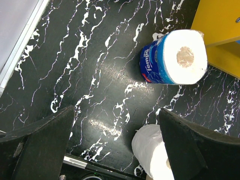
Q: how wide would u say the blue-wrapped roll at [174, 58] is
A: 0.10 meters
Q: Give me the longest visible dimension of the blue-wrapped roll at [174, 58].
A: 0.14 meters
